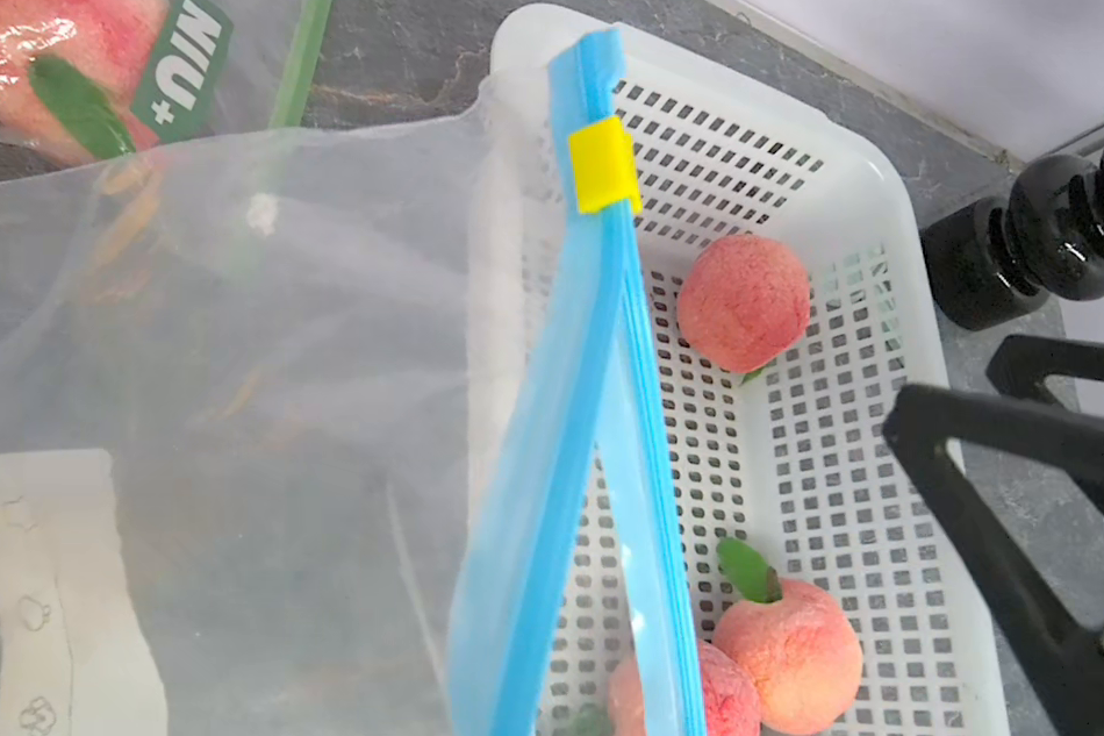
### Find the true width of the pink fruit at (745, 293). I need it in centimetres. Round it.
7cm

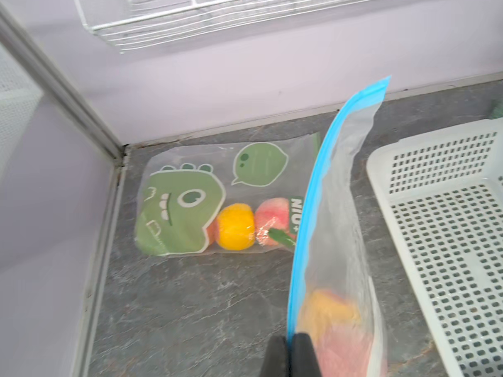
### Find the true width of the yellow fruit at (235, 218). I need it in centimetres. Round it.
6cm

